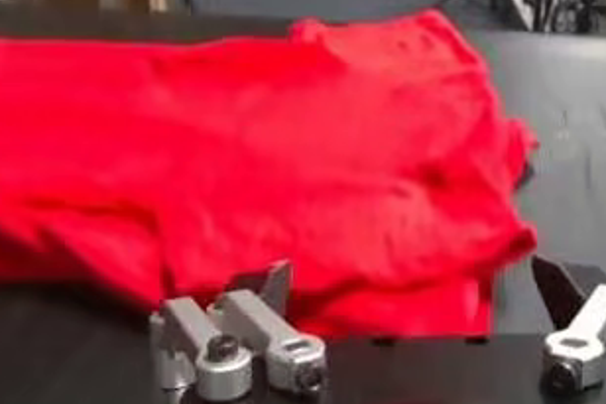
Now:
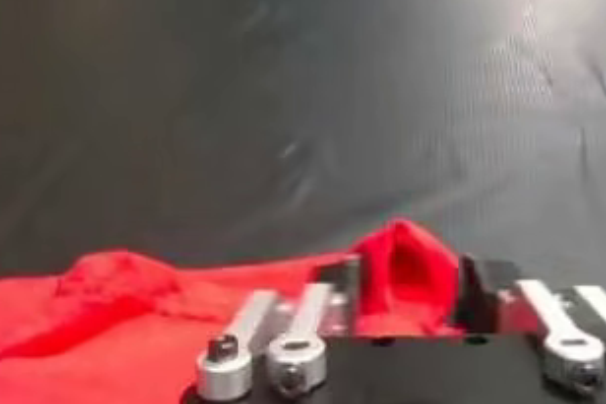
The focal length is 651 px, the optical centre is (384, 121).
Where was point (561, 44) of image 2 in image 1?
[583, 99]
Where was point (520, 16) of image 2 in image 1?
[546, 75]
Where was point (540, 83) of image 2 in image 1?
[558, 128]
